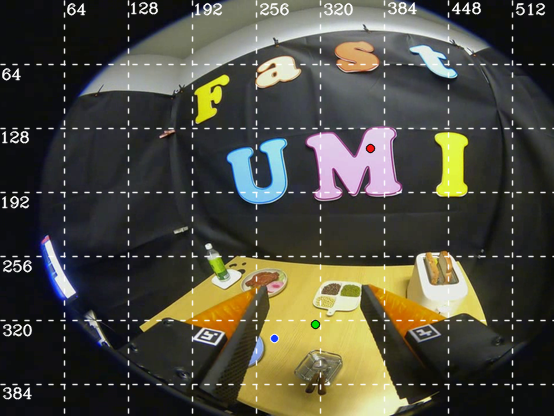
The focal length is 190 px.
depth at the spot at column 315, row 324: 46.0 cm.
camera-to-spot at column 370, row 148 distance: 60.2 cm.
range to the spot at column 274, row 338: 43.1 cm.
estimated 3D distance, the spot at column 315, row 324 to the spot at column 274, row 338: 13.5 cm.
